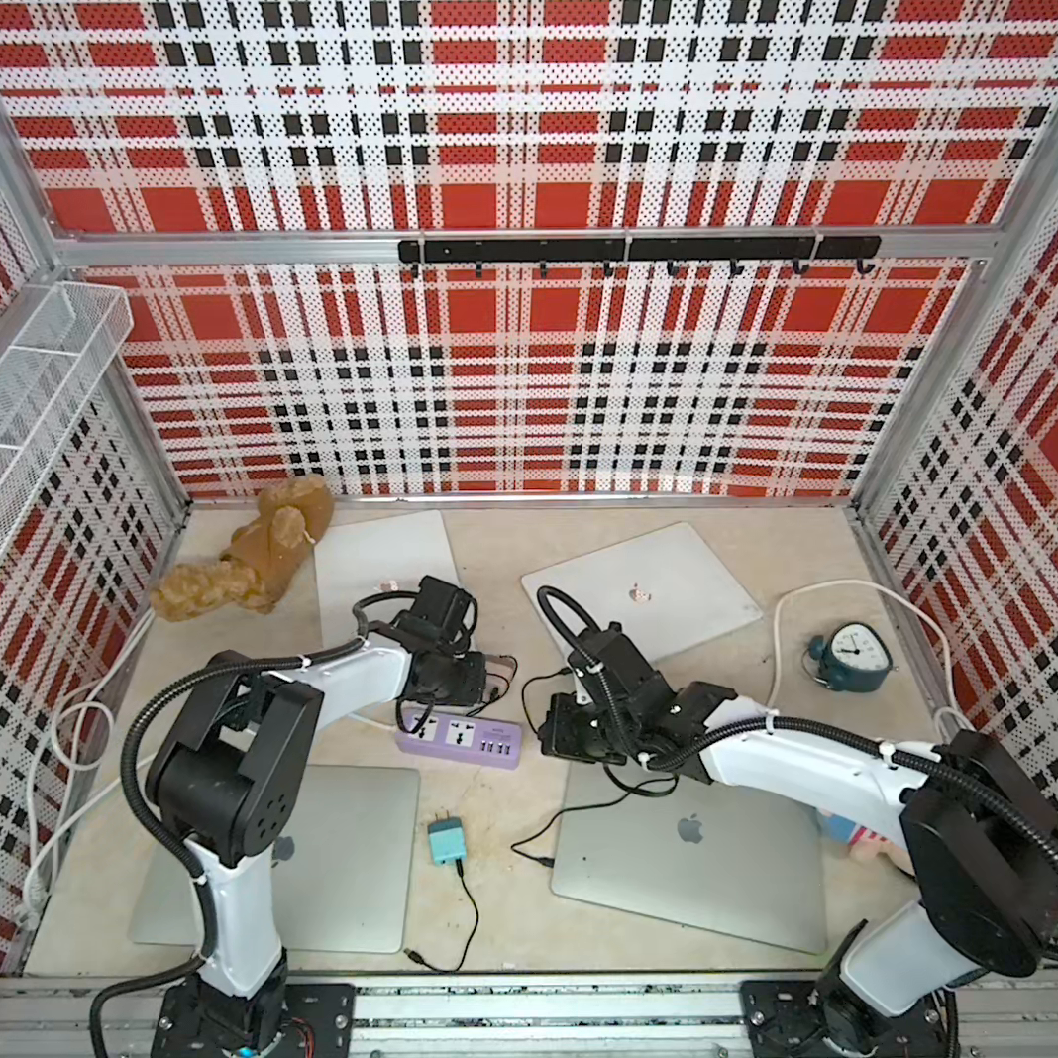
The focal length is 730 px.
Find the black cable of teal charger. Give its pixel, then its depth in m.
(412, 954), 0.794 m
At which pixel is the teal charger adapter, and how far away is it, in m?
(447, 840), 0.857 m
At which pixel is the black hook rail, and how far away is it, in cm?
(672, 250), 90.4 cm
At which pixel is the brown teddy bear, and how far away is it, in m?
(255, 571), 1.032 m
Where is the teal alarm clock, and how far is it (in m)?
(856, 657), 0.988 m
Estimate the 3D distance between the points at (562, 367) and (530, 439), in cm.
14.9
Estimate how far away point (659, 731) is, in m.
0.637
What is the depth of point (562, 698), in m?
0.787
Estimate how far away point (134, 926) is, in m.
0.816
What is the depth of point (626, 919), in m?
0.818
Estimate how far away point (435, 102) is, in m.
0.805
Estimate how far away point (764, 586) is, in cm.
111.9
